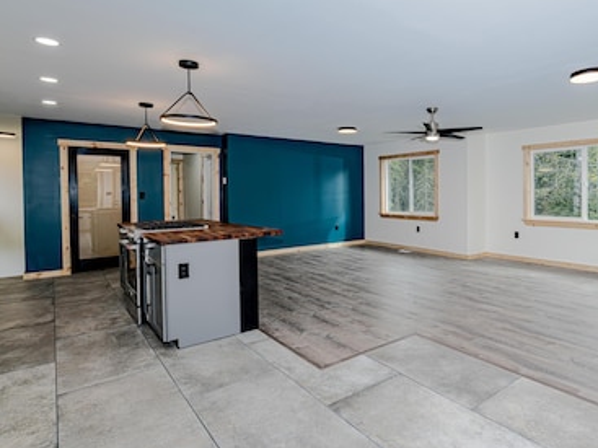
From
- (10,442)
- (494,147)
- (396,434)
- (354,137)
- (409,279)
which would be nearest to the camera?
(396,434)

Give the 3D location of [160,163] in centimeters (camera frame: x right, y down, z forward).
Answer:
(-240, -116, 774)

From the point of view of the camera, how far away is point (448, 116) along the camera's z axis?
557 centimetres

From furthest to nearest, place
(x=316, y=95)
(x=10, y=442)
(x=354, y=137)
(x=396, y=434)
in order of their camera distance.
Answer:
(x=354, y=137) > (x=316, y=95) > (x=10, y=442) > (x=396, y=434)

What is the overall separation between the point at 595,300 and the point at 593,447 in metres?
3.03

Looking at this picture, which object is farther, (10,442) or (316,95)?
(316,95)

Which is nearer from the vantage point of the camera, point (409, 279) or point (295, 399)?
point (295, 399)

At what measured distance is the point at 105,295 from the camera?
231 inches

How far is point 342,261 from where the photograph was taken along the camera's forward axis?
24.6 feet

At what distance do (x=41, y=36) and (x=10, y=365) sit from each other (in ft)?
8.42

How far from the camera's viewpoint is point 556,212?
6124 mm

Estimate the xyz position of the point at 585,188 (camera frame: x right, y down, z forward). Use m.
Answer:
(4.79, -0.58, 5.64)

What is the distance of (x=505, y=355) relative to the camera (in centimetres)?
301

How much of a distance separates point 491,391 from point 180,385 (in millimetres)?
2166

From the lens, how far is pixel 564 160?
233 inches

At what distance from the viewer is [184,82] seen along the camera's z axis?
4353mm

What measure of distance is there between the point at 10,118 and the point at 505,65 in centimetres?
730

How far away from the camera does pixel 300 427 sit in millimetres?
2426

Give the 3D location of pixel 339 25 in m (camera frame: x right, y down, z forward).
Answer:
(0.30, -1.38, 2.57)

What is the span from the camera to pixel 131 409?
2.86 meters

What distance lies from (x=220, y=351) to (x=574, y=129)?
619cm

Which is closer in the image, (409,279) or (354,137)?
(409,279)

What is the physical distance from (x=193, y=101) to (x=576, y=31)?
4.48 meters
